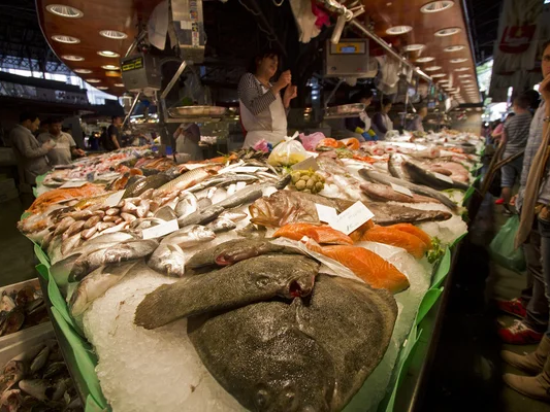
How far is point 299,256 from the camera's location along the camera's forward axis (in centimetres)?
125

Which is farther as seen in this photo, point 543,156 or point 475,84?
point 475,84

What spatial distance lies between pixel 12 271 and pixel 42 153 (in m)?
3.81

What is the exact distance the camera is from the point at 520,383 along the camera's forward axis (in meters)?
2.54

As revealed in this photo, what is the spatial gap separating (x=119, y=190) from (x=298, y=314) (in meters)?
2.88

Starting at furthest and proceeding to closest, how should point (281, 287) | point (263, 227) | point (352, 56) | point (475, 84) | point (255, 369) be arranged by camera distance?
point (475, 84)
point (352, 56)
point (263, 227)
point (281, 287)
point (255, 369)

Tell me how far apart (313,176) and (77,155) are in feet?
32.1

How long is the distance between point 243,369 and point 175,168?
2.71 meters

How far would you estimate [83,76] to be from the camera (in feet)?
32.7

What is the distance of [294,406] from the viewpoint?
0.72 meters

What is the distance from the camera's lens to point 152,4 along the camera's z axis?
4.53 metres

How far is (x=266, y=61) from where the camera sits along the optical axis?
13.0ft

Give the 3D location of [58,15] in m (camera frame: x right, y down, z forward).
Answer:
(-3.29, -2.89, 4.72)

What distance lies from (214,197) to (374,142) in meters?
4.46

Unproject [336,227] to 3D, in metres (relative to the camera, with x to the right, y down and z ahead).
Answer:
(0.36, 0.13, 1.83)

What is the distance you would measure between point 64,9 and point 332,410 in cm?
608

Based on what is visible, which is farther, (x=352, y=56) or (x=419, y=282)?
(x=352, y=56)

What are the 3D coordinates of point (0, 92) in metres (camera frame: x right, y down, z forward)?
(-11.49, -4.77, 13.00)

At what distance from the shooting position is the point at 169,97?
7235mm

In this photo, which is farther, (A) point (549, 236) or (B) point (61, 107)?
(B) point (61, 107)

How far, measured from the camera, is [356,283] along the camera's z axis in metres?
1.18

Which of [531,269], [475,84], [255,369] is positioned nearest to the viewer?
[255,369]

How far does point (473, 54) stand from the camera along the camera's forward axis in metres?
9.33
